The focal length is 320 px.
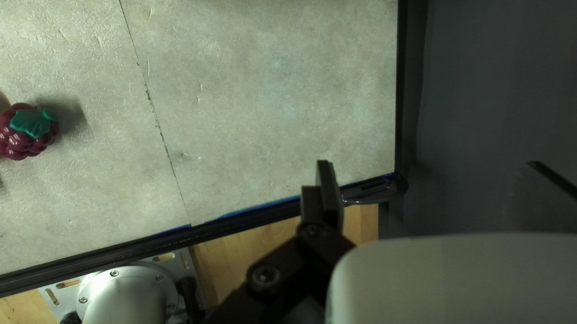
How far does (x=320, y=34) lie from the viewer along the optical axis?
378mm

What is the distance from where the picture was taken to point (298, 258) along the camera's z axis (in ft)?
0.336

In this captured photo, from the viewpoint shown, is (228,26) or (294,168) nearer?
(228,26)

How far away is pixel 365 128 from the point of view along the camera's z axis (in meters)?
0.446

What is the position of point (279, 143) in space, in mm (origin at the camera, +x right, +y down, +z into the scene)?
(-11, -25, 419)

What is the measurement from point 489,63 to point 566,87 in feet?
0.284

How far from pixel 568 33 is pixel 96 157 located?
1.601 ft

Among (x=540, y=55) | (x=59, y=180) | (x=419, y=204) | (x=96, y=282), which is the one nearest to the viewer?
(x=540, y=55)

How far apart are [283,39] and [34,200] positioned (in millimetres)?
337

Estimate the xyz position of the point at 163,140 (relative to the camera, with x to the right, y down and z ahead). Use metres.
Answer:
(-0.146, -0.026, 0.376)

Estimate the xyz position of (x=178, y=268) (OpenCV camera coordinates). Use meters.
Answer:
(-0.153, 0.150, 0.451)

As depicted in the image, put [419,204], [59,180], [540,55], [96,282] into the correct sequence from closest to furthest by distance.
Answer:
[540,55] → [59,180] → [96,282] → [419,204]

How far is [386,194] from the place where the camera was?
1.514 ft

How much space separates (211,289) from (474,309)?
47.9cm

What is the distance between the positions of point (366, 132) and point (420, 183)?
162 millimetres

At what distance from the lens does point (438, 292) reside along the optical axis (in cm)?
6.7

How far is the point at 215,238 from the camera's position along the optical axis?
17.21 inches

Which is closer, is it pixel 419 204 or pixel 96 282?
pixel 96 282

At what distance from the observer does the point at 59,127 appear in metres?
0.340

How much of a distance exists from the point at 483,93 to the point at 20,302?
0.634 m

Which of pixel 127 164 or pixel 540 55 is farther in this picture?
pixel 127 164

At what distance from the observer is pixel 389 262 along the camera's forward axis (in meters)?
0.075

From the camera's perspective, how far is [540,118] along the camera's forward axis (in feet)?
1.076
